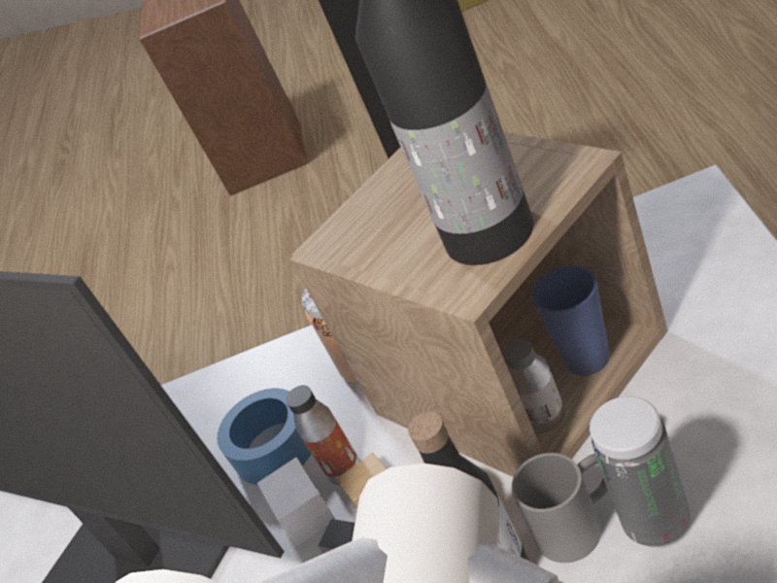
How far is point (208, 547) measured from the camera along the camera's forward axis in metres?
1.140

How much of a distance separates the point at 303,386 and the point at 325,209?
1857mm

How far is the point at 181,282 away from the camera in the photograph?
2.912m

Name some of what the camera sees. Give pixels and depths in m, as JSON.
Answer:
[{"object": "bottle", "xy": [321, 432], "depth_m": 1.097}]

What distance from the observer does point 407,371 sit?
105.9 centimetres

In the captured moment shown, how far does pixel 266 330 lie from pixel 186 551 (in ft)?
4.846

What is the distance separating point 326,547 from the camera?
1.049m

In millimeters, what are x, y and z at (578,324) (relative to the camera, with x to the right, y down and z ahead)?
(196, 34, 1057)

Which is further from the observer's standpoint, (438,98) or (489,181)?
(489,181)

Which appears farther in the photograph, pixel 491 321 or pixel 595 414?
pixel 491 321

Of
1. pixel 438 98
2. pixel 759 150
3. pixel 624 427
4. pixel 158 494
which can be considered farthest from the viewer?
pixel 759 150

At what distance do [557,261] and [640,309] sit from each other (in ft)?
0.351

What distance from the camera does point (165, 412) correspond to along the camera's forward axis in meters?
0.807

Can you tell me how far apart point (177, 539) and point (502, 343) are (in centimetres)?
43.6

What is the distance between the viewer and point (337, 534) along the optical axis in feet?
3.465

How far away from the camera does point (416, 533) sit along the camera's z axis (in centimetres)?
55.7

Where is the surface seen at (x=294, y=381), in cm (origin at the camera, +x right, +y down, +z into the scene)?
(-11.9, 11.5, 130.6)

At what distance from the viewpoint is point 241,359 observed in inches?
54.24
